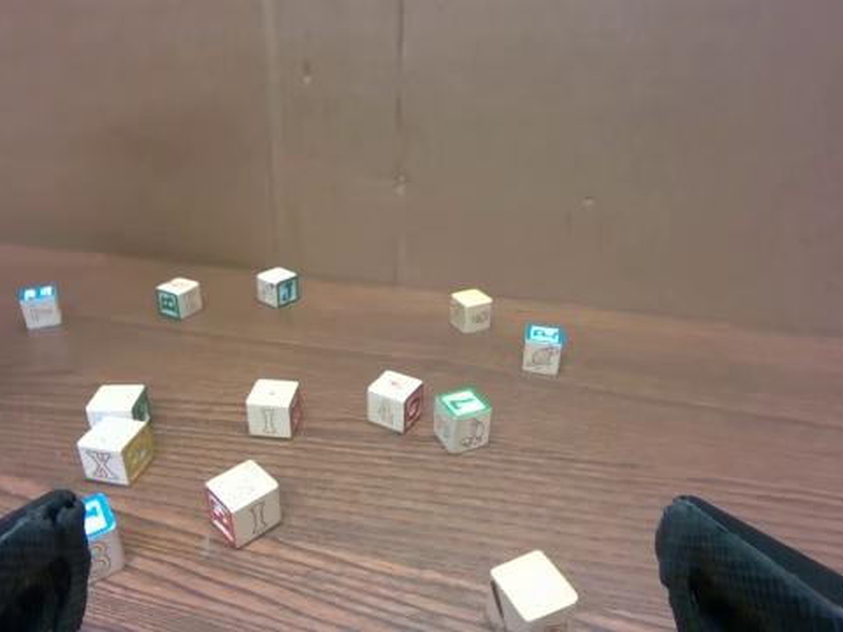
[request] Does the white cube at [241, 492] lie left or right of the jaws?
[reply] Left
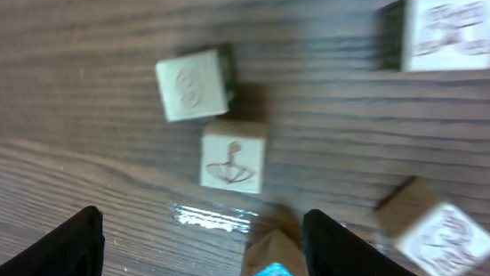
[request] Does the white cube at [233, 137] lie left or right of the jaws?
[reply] Right
